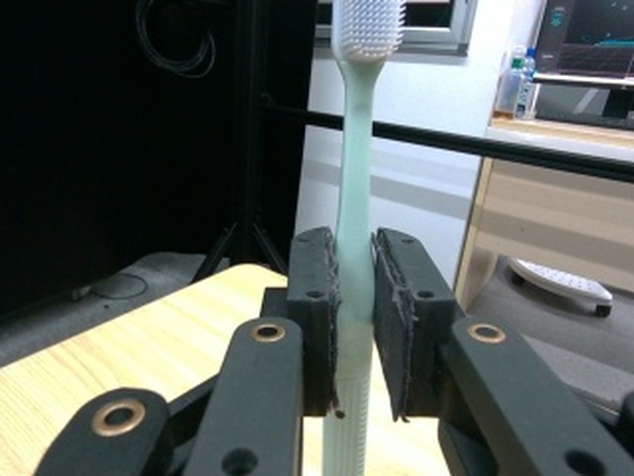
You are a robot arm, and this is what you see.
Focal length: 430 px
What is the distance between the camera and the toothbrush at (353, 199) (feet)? 0.3 ft.
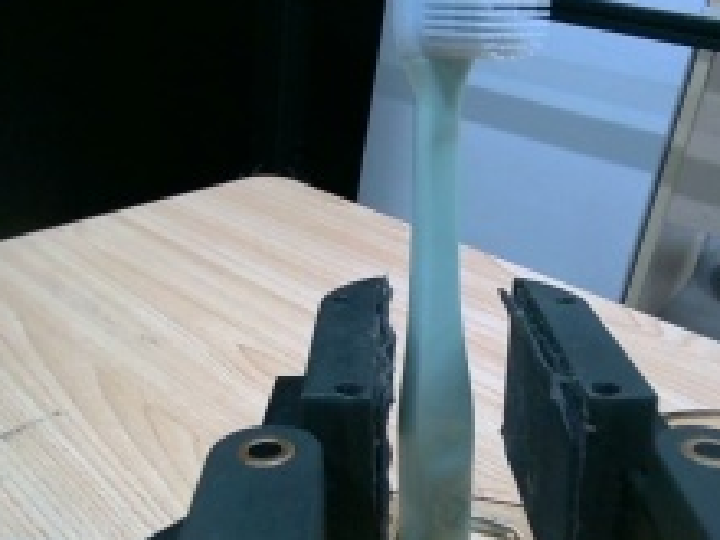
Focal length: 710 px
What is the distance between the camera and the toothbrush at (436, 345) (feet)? 0.3 ft.
